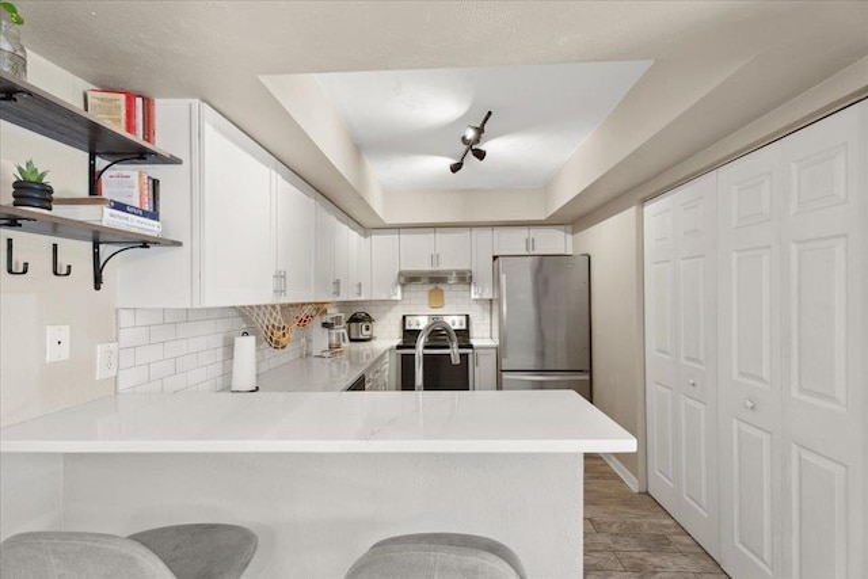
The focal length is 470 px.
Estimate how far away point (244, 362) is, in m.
2.266
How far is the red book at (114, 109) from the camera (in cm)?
154.7
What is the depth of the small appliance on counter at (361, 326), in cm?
485.9
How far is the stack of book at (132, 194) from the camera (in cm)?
152.2
